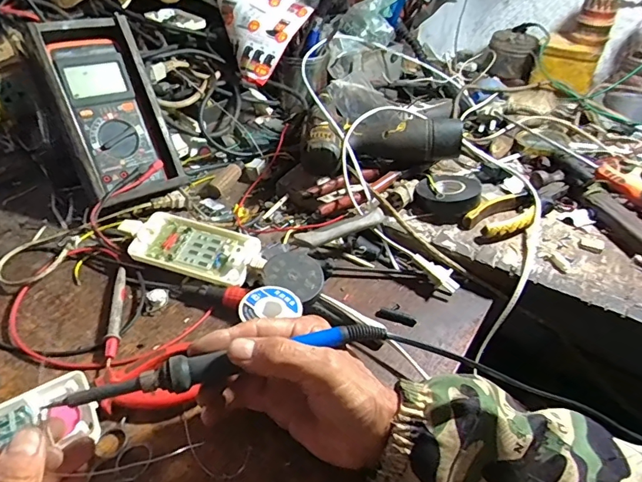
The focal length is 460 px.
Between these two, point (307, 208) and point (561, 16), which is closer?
point (307, 208)

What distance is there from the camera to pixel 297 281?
0.43 meters

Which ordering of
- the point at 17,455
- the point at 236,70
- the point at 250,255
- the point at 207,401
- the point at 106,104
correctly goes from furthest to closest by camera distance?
the point at 236,70, the point at 106,104, the point at 250,255, the point at 207,401, the point at 17,455

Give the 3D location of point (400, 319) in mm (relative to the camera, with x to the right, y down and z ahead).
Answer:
(78, 77, 451)

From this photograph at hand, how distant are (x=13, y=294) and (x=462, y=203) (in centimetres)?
46.9

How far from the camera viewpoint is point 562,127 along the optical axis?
2.299 feet

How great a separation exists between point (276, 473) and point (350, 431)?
0.08 meters

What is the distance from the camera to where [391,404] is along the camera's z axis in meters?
0.30

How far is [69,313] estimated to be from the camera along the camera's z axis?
16.88 inches

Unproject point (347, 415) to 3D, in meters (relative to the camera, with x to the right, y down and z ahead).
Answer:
(0.016, 0.109, 0.288)

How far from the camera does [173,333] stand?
0.42 meters

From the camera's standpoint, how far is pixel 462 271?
1.623ft

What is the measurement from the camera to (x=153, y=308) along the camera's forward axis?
439 mm

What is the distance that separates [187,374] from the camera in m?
0.29

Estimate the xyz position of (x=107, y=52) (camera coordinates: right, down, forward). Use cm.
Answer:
(-24.7, -21.8, 53.3)

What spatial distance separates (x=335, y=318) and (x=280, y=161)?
295 millimetres

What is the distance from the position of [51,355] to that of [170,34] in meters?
0.51

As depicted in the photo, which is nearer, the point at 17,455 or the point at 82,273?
the point at 17,455

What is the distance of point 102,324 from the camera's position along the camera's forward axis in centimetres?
41.8

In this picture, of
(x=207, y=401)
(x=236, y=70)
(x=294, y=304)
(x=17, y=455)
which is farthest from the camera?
(x=236, y=70)

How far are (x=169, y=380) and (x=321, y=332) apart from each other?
10.2 cm

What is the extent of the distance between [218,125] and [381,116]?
247 millimetres

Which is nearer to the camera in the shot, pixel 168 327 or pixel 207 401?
pixel 207 401
